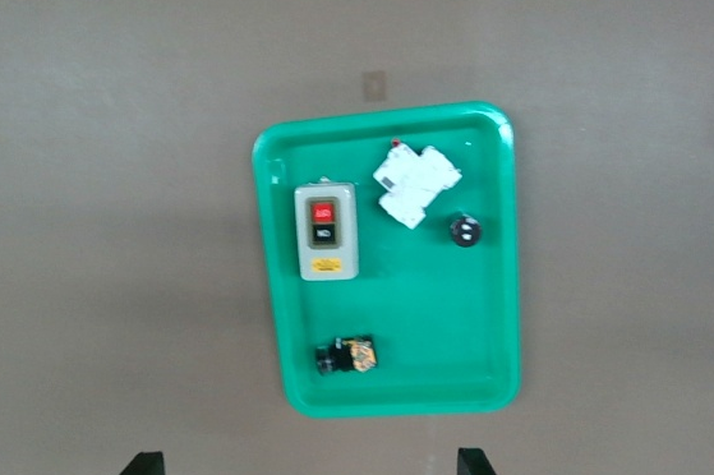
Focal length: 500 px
Q: To pick up the switch box located at (x=325, y=203), how wide is it across, in centimetres? Roughly is fine. Tell me briefly.
A: 6 cm
Q: Looking at the picture, what's the actual width of the green tray, in centimetres? Roughly is fine. Tell me briefly.
A: I'd estimate 26 cm.
Q: The switch box located at (x=325, y=203): how long, in centimetres? Roughly is fine. Tell me briefly.
A: Looks like 10 cm.
Q: If I'm looking through this camera, how far away is the switch box located at (x=325, y=203), in centimetres? Roughly is fine. Tell me briefly.
A: The depth is 50 cm.
